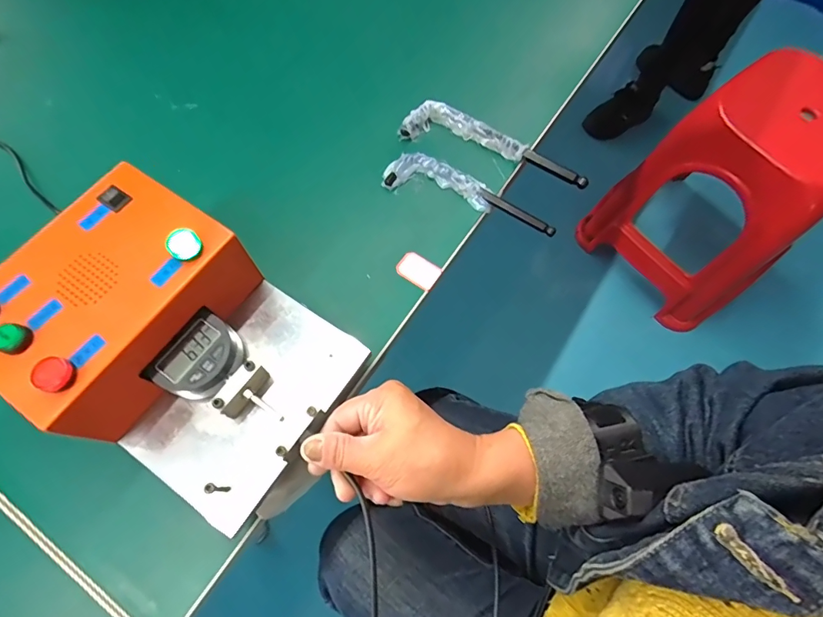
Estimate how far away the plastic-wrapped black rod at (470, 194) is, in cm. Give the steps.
Endpoints: (382, 176), (555, 228)
Actual size ≈ 16.2 cm
Size in the image = sqrt((555 - 382)^2 + (228 - 176)^2) = 181 px
Focal length ≈ 440 px
Depth = focal length * actual size / size in the image = 440 * 16.2 / 181 = 39.4 cm
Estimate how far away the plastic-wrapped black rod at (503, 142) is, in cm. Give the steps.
Endpoints: (400, 127), (587, 179)
Actual size ≈ 18.5 cm
Size in the image = sqrt((587 - 400)^2 + (179 - 127)^2) = 194 px
Depth = focal length * actual size / size in the image = 440 * 18.5 / 194 = 42.0 cm
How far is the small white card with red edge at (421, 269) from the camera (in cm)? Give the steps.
Endpoints: (400, 259), (435, 282)
Actual size ≈ 3.5 cm
Size in the image = sqrt((435 - 400)^2 + (282 - 259)^2) = 42 px
Depth = focal length * actual size / size in the image = 440 * 3.5 / 42 = 36.7 cm
